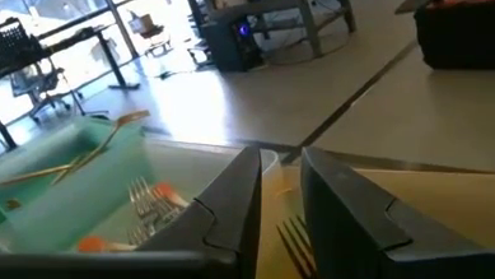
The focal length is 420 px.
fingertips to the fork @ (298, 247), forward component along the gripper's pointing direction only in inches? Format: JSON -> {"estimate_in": 6.2}
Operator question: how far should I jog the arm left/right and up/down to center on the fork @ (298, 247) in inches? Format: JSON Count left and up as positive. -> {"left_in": -1.0, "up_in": -6.3}
